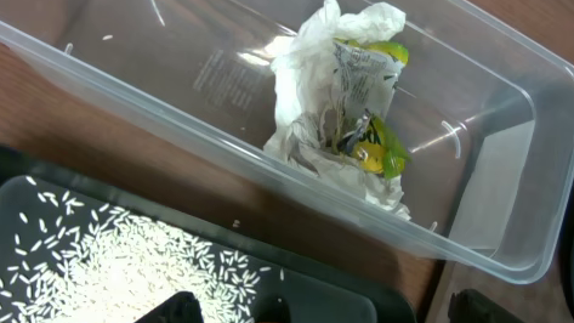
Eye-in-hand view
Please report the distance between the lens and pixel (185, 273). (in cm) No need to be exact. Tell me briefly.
Roughly 25 cm from the viewpoint.

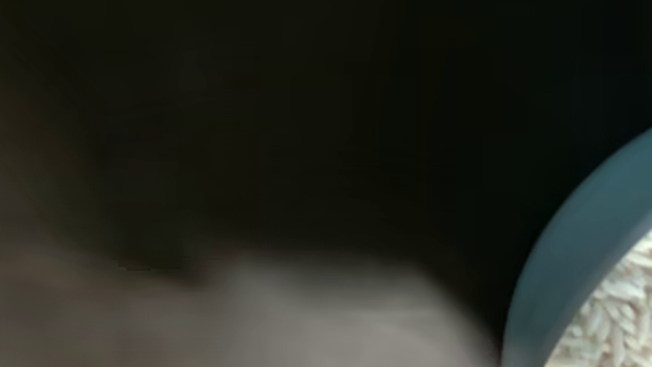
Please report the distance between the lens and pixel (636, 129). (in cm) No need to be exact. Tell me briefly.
Roughly 11 cm from the viewpoint.

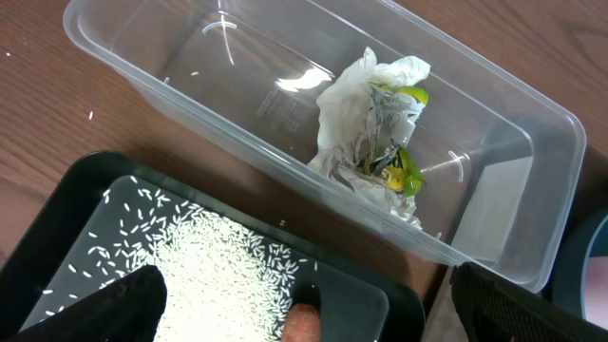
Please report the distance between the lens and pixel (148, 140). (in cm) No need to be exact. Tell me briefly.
Roughly 26 cm from the viewpoint.

